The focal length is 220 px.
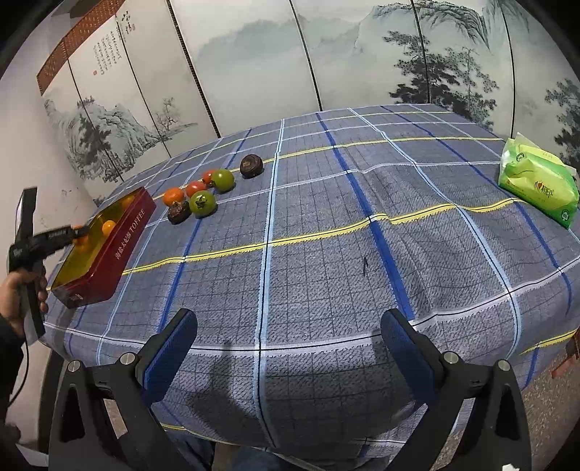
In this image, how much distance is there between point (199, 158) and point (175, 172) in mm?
76

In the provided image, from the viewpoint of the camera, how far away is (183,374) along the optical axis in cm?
14.2

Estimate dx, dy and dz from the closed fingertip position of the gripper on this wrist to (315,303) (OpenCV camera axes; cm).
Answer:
(1.9, 0.7, 3.4)

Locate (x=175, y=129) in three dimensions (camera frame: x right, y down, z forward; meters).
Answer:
(-0.639, -0.658, 1.028)

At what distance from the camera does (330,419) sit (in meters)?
0.10

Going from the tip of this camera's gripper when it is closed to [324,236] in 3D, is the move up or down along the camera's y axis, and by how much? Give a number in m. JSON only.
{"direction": "up", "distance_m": 0.045}

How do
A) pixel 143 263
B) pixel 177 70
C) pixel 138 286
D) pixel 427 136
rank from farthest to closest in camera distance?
pixel 177 70 → pixel 427 136 → pixel 143 263 → pixel 138 286

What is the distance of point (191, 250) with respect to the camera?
9.90 inches

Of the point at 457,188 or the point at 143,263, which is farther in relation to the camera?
the point at 143,263

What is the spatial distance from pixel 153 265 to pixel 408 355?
0.944 feet

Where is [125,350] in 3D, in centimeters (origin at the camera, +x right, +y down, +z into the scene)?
(-16.8, 10.8, 16.6)

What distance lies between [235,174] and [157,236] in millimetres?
174

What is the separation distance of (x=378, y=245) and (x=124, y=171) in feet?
5.79

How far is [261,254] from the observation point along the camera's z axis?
8.48 inches

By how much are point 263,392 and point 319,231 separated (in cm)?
15.3

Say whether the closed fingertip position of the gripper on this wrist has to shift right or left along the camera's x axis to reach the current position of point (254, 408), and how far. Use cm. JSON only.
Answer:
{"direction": "left", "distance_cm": 2.3}

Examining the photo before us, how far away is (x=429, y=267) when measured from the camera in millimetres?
150

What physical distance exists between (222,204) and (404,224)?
24.1 cm

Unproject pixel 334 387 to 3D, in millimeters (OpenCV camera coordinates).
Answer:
(28, 87, 114)

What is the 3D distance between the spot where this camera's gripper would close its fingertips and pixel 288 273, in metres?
0.06

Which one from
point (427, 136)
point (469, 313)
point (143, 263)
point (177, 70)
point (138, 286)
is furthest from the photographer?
point (177, 70)

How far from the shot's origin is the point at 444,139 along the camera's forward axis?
1.022 ft

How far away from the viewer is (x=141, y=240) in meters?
0.31

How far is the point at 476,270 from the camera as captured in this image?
0.13 meters

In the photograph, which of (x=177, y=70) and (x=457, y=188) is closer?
(x=457, y=188)

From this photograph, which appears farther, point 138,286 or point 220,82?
point 220,82

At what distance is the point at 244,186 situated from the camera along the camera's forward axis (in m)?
0.33
